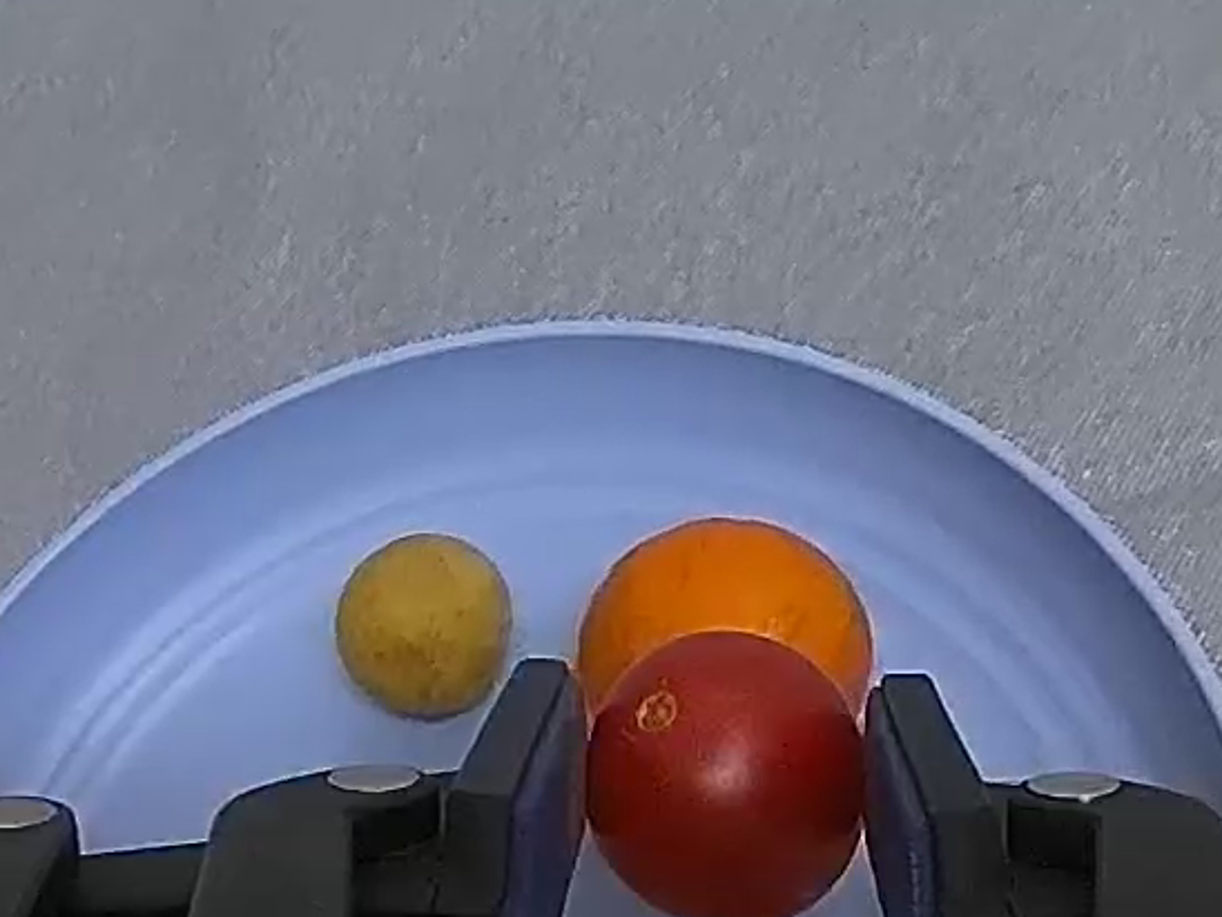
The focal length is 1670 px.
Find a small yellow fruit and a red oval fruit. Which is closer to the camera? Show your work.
Small yellow fruit: at (427, 610), depth: about 23.6 cm
Red oval fruit: at (723, 779), depth: about 13.2 cm
Comparison: 13.2 < 23.6
Closer: red oval fruit
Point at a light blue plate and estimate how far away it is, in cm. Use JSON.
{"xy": [154, 670], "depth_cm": 25.0}
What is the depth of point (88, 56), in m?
0.36
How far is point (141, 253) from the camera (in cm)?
31.8
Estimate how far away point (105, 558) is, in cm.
24.9
